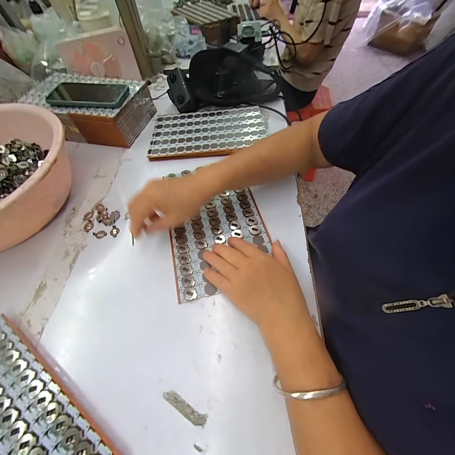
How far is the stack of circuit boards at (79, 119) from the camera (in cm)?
47.5
